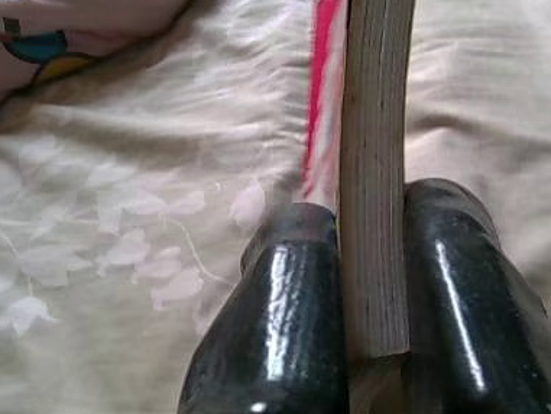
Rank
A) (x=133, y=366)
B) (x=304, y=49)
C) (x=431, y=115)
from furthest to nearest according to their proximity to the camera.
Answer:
1. (x=304, y=49)
2. (x=431, y=115)
3. (x=133, y=366)

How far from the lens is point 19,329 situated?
30.0 centimetres

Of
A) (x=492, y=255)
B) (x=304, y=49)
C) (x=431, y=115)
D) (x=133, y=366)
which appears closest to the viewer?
(x=492, y=255)

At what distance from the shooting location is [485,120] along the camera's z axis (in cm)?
31.0

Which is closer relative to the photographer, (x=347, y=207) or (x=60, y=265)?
(x=347, y=207)

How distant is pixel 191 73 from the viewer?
431 millimetres

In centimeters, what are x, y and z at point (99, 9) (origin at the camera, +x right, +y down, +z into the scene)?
(-13.0, -14.6, 45.2)

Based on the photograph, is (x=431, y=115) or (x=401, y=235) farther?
(x=431, y=115)

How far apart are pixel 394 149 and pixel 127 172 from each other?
31.0cm

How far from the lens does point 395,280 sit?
7.5 centimetres

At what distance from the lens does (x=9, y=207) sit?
374 millimetres

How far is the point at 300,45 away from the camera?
0.421 metres

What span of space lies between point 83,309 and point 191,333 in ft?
0.218

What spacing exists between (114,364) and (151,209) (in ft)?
0.331

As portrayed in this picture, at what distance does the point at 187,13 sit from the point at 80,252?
0.247 m

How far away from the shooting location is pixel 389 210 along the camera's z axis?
7.7 cm

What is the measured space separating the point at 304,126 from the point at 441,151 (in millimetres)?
89

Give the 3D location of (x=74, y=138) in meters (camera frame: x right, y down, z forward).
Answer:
(-0.134, -0.045, 0.406)

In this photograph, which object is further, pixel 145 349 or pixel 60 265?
pixel 60 265

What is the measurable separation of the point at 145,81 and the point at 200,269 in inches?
7.78

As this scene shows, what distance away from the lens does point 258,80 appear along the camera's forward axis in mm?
402

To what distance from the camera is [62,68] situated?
1.512 feet

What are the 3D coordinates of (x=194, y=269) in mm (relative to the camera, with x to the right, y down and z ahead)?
(-40, 32, 294)
